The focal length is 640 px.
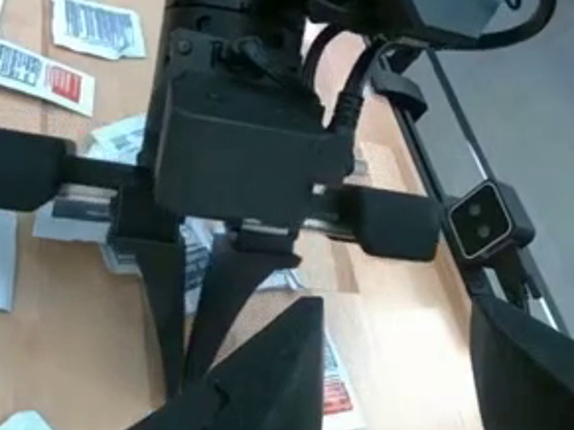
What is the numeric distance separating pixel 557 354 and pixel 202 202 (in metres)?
0.138

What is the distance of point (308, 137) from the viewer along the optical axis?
0.644 ft

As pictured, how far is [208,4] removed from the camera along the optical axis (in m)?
0.233

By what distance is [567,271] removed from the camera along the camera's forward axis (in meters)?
2.175

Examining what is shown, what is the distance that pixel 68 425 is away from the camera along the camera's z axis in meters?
0.248

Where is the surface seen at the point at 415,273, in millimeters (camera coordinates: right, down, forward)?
(84, 38, 413)

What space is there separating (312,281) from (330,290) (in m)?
0.012

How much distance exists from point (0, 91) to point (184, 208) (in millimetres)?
177

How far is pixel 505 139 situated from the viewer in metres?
2.534

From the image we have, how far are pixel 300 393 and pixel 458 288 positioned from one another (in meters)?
0.368

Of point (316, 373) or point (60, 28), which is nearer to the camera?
point (316, 373)

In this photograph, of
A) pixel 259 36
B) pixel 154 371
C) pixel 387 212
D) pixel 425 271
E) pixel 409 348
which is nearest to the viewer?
pixel 259 36

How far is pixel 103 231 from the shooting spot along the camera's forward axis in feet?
0.969

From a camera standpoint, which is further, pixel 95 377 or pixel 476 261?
pixel 476 261

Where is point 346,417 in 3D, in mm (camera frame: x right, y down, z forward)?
(30, 100, 314)

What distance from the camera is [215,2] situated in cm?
23.2

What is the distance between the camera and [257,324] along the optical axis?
323mm

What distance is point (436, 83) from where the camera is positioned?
2539 millimetres

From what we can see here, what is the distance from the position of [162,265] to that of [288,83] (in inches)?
3.36

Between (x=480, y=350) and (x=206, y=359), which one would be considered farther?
(x=206, y=359)

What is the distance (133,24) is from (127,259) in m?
0.181

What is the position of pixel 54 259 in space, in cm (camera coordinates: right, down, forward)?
(-10.0, 1.9, 28.7)

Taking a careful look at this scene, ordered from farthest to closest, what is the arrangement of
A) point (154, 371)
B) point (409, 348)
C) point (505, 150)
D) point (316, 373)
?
point (505, 150) > point (409, 348) > point (154, 371) > point (316, 373)
